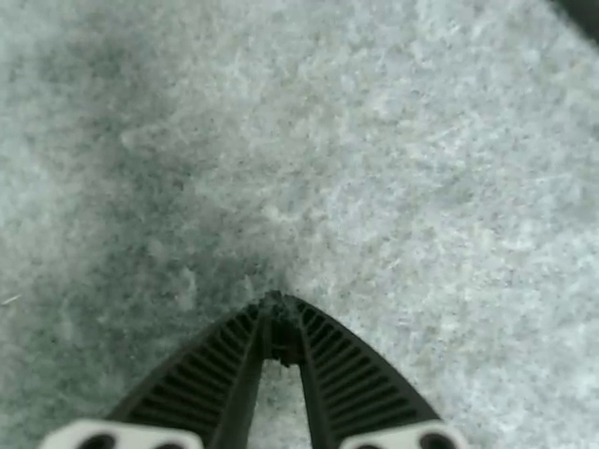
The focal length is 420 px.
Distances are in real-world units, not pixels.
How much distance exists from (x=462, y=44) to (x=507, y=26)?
17 mm

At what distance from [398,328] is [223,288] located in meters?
0.056

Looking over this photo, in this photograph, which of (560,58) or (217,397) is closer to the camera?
(217,397)

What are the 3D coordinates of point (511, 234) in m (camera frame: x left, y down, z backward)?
(-0.063, 0.003, -0.133)

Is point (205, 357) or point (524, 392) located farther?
point (524, 392)

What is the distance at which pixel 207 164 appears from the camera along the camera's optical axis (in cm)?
14.0

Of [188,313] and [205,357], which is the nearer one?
[205,357]

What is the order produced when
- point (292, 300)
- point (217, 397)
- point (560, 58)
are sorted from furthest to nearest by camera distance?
point (560, 58), point (292, 300), point (217, 397)

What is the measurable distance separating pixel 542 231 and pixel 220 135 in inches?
4.24

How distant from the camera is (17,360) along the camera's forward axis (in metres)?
0.132

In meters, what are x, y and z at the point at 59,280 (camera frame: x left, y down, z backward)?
(0.080, 0.017, -0.135)

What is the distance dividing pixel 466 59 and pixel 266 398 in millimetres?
128

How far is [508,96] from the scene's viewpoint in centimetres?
14.0

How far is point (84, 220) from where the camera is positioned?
0.451 ft

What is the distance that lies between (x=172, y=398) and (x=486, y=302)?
95mm

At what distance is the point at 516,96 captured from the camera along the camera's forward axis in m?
0.140

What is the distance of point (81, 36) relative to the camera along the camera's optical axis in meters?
0.150

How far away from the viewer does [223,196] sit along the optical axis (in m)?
0.137

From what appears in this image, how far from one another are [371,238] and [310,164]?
0.031 meters

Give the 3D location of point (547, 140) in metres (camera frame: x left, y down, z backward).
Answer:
(-0.077, -0.027, -0.137)

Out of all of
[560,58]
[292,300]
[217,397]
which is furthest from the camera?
[560,58]

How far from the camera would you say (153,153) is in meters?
0.141

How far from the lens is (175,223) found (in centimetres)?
13.6
